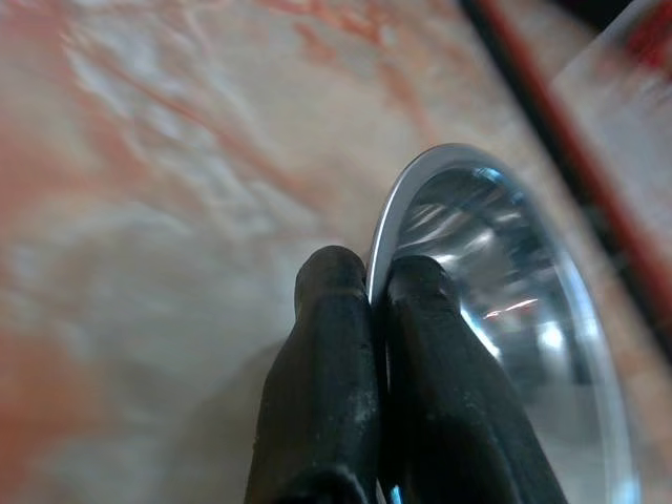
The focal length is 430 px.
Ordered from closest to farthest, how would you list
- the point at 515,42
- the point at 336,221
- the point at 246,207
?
1. the point at 246,207
2. the point at 336,221
3. the point at 515,42

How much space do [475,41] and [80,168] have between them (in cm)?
50.1

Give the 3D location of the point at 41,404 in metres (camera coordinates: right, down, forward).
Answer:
(-0.081, 0.043, 0.115)

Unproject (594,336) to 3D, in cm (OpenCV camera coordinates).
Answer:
(11.0, 3.7, 17.7)

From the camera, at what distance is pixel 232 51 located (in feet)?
0.825

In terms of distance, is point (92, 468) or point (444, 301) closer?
point (444, 301)

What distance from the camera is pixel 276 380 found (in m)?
0.064

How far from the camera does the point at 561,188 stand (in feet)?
1.270

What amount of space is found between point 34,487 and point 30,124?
0.421 feet

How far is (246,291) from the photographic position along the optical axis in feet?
0.540

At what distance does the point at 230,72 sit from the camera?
0.239 metres

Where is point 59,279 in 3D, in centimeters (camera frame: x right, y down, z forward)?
(-8.9, 1.0, 13.4)

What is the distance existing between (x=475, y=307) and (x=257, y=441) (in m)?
0.138

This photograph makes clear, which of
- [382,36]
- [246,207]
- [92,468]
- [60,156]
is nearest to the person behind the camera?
[92,468]

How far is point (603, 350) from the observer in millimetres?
176

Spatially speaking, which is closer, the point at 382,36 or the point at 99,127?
the point at 99,127

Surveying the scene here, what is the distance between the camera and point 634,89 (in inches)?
32.93

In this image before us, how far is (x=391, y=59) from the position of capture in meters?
0.357

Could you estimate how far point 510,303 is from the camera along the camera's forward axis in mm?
183

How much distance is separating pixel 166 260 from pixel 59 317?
3.9 centimetres

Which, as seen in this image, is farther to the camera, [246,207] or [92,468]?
[246,207]

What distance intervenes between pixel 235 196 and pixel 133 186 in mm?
42
